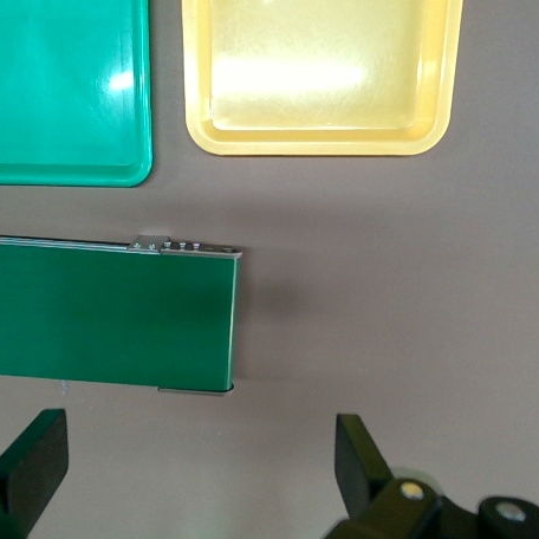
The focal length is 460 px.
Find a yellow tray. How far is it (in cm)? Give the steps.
Pixel: (310, 63)
Edge pixels: (184, 63), (454, 63)
Span in the image = 454 − 184 = 270 px
True span ≈ 26.4 cm
Distance from the camera = focal length × true span / span in the image = 460 × 26.4 / 270 = 45.0 cm
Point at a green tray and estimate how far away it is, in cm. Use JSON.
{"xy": [26, 63], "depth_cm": 48.1}
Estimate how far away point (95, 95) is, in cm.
48.7
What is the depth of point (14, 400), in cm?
59.1
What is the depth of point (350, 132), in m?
0.480
